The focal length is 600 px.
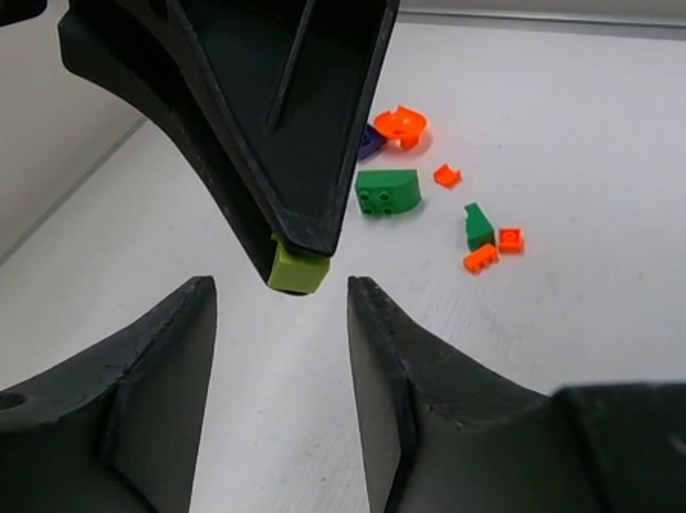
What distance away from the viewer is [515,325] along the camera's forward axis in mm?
404

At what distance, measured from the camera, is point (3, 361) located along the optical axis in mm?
475

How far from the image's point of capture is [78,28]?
0.18 meters

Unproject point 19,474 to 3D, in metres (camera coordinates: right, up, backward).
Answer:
(-0.027, -0.018, -0.049)

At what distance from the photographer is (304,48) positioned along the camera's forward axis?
168mm

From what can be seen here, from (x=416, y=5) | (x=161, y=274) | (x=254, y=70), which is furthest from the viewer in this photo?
(x=416, y=5)

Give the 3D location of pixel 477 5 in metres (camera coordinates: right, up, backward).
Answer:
(0.159, 0.298, -0.704)

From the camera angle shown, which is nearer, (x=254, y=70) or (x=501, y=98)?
(x=254, y=70)

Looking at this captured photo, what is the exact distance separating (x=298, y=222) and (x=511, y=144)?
15.97 inches

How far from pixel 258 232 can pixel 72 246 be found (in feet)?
1.47

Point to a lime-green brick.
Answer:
(300, 264)

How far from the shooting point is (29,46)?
1.807 feet

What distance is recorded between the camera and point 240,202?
16.8 centimetres

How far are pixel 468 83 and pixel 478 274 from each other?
23.3 cm

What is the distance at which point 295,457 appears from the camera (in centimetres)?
37.5

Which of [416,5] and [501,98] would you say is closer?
[501,98]

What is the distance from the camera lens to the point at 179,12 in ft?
0.50

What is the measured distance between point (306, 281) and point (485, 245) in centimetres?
31.2
